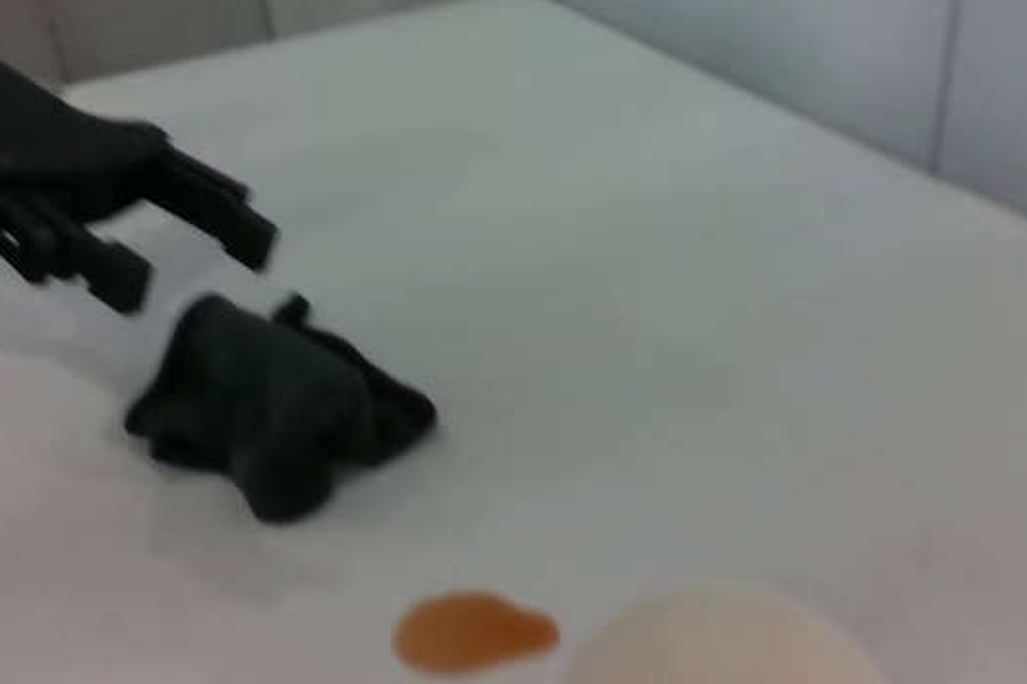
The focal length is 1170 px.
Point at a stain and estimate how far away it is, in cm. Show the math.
Location: (465, 632)
Edges: (393, 647), (550, 616)
Size in the image = sqrt((550 - 393)**2 + (647 - 616)**2) = 160 px
True size ~ 4.8 cm
Distance from the camera = focal length * true size / size in the image = 1170 * 4.8 / 160 = 35.1 cm
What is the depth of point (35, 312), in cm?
52.8
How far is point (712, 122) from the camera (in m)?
0.667
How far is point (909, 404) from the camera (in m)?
0.443
